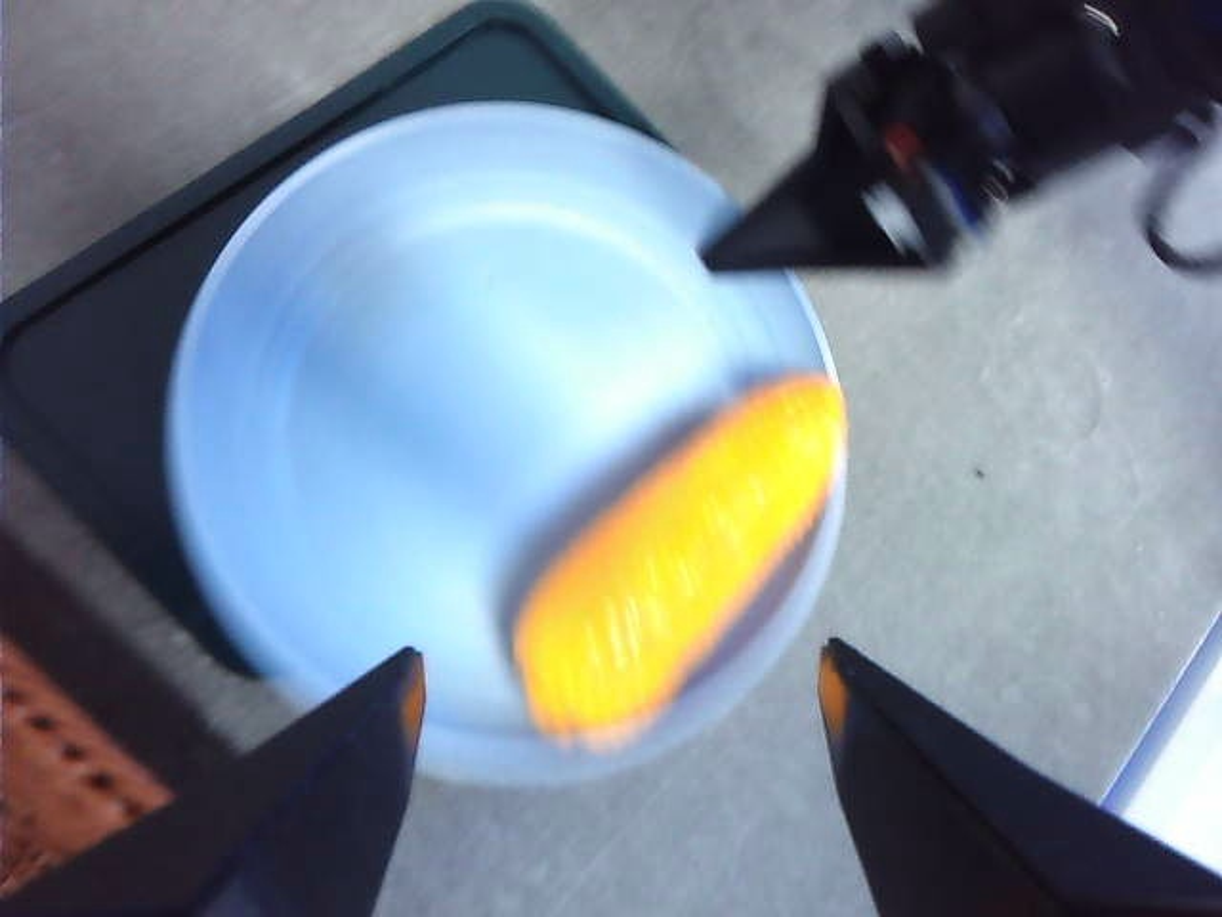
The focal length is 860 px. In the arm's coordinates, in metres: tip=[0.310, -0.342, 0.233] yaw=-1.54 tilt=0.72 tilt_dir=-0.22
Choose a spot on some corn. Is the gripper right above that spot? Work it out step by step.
Corn: pixel (678, 554)
Where the gripper would land: (509, 728)
Gap right in the image ≈ 0.043 m
Gap up in the image ≈ 0.048 m
Image right, in the arm's axes = (cos(yaw), sin(yaw)) = (cos(-1.54), sin(-1.54)) = (0.031, -1.000)
Image up, in the arm's axes = (-sin(yaw), cos(yaw)) = (1.000, 0.031)
Move = gap right * image right + gap up * image up = 0.043 * (0.031, -1.000) + 0.048 * (1.000, 0.031) = (0.049, -0.042) m
Goal = tip + move = (0.310, -0.342) + (0.049, -0.042) = (0.359, -0.384) m
Length of the move = sqrt(0.049^2 + (-0.042)^2) = 0.065 m
Lined up (within 0.02 m)? 0.065 >= 0.02, so no
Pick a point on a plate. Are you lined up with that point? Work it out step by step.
Plate: pixel (421, 346)
Where the gripper would land: (509, 728)
Gap right in the image ≈ -0.040 m
Gap up in the image ≈ 0.122 m
Image right, in the arm's axes = (cos(yaw), sin(yaw)) = (cos(-1.54), sin(-1.54)) = (0.031, -1.000)
Image up, in the arm's axes = (-sin(yaw), cos(yaw)) = (1.000, 0.031)
Move = gap right * image right + gap up * image up = -0.040 * (0.031, -1.000) + 0.122 * (1.000, 0.031) = (0.121, 0.044) m
Goal = tip + move = (0.310, -0.342) + (0.121, 0.044) = (0.431, -0.298) m
Length of the move = sqrt(0.121^2 + 0.044^2) = 0.129 m
Lined up (within 0.02 m)? 0.129 >= 0.02, so no
